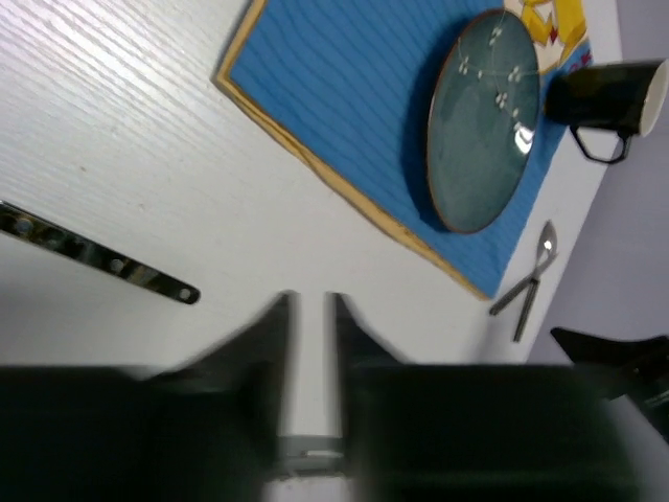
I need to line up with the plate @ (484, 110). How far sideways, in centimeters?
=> Right: 16.6 cm
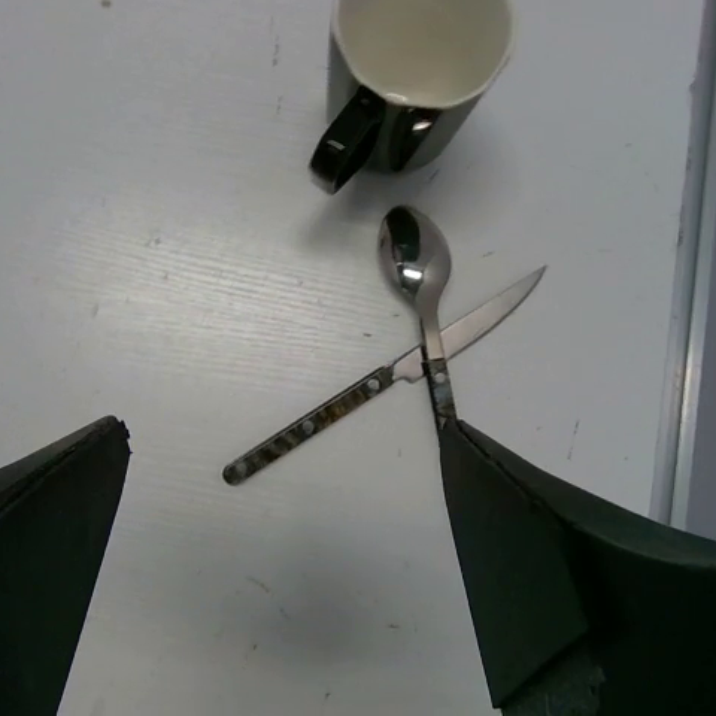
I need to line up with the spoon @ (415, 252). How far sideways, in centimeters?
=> Right: 7.1 cm
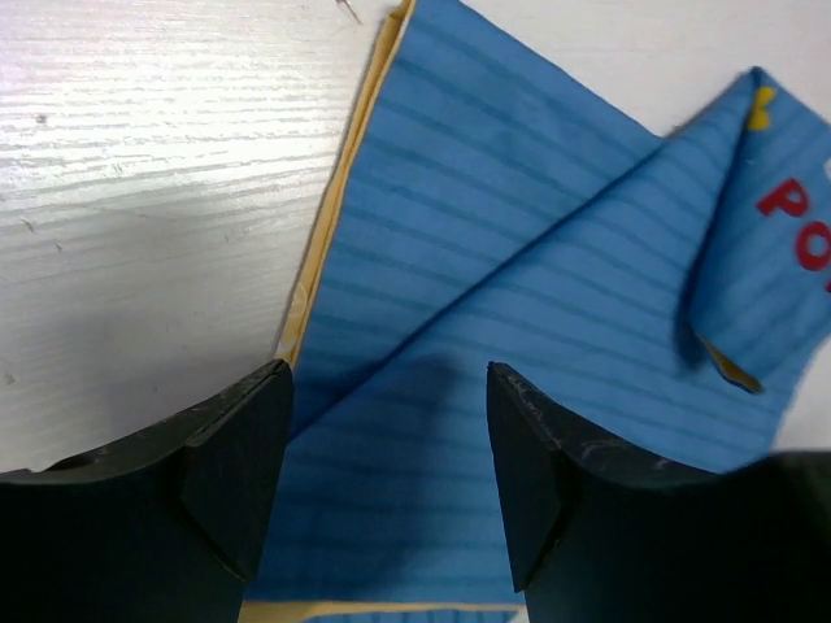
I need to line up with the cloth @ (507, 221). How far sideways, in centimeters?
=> Right: 4.1 cm
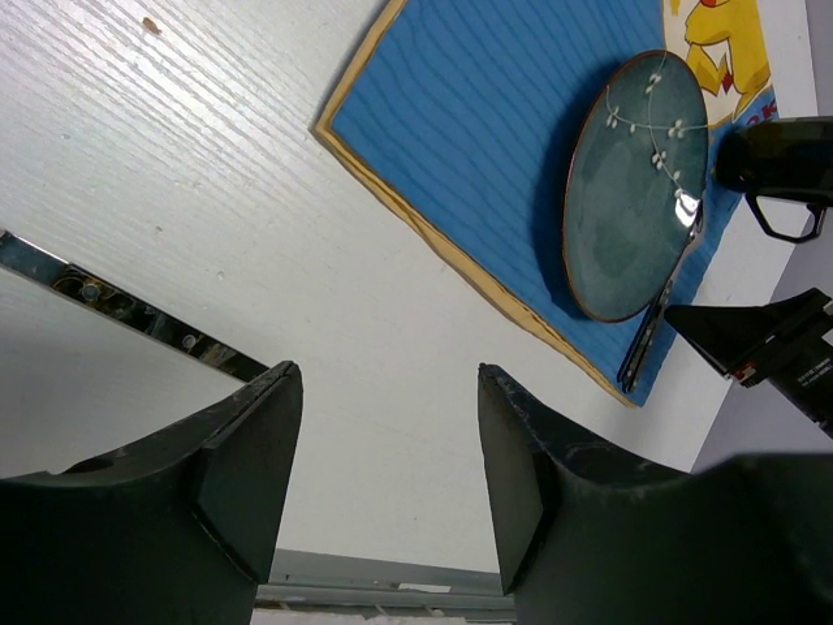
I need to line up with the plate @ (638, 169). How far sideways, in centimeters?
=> Right: 19.8 cm
